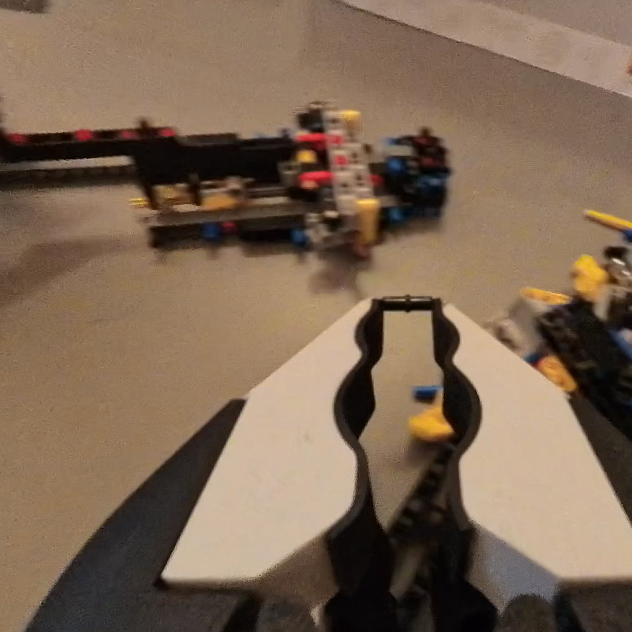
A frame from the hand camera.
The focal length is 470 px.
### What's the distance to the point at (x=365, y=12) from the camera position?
0.348 metres

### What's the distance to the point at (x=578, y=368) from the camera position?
0.168 metres

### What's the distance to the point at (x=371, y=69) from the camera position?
0.314 metres

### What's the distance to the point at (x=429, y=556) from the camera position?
0.150 metres

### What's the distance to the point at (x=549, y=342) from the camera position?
0.181 metres

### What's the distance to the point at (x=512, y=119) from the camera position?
0.284 metres

